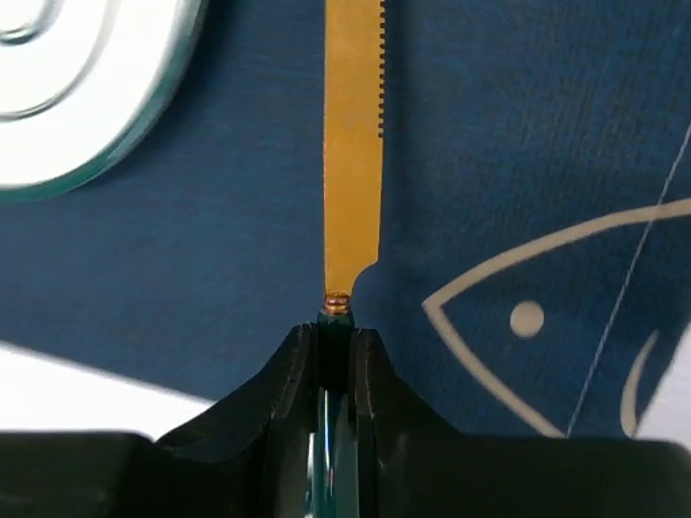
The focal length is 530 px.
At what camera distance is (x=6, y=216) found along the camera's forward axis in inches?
8.00

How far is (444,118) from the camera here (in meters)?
0.147

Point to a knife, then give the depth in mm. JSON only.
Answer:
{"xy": [352, 128], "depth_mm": 129}

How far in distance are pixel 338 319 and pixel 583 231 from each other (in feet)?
0.241

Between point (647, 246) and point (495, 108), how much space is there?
5.7 cm

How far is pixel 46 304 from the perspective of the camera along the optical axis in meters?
0.214

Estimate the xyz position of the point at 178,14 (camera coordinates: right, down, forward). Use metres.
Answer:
(-0.045, -0.067, 0.146)

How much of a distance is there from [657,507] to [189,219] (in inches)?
6.68

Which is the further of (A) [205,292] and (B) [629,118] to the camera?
(A) [205,292]

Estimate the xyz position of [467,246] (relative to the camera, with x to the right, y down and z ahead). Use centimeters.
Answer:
(3.7, -0.4, 15.8)

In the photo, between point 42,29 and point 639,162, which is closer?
point 639,162

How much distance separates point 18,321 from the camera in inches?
8.76

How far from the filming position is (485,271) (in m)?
0.159

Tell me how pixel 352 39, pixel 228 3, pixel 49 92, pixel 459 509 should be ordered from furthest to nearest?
pixel 49 92
pixel 228 3
pixel 352 39
pixel 459 509

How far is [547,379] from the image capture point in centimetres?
16.7

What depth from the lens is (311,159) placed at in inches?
6.37

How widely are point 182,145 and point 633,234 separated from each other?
0.138m

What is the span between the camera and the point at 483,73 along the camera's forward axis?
0.140m
